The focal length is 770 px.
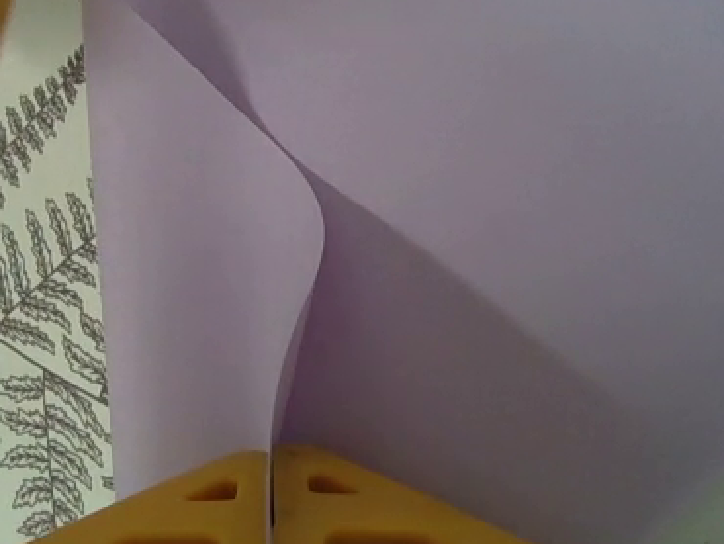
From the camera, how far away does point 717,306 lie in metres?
0.078

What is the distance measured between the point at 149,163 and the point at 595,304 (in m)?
0.059

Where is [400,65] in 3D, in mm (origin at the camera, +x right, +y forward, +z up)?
(4, 87, 24)

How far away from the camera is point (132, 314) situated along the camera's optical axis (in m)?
0.105

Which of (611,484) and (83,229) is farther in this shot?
(83,229)

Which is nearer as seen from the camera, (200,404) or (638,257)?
(638,257)

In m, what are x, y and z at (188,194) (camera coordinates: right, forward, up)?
(-0.023, 0.099, 0.010)

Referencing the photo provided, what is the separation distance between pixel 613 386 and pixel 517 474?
1.4 centimetres

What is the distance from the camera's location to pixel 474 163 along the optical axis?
0.279ft

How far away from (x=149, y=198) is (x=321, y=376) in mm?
34

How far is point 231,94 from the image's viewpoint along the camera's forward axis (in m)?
0.096

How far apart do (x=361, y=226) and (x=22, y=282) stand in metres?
0.057

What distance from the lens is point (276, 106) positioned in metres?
0.094

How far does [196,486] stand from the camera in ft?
0.267

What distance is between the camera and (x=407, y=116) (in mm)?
88

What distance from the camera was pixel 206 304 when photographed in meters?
0.100

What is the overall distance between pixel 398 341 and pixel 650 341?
2.6cm

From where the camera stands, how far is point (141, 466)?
0.106m

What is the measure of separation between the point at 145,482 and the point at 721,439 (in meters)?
0.070

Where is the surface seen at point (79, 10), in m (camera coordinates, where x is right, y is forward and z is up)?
(-0.041, 0.106, 0.038)

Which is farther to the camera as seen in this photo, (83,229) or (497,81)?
(83,229)
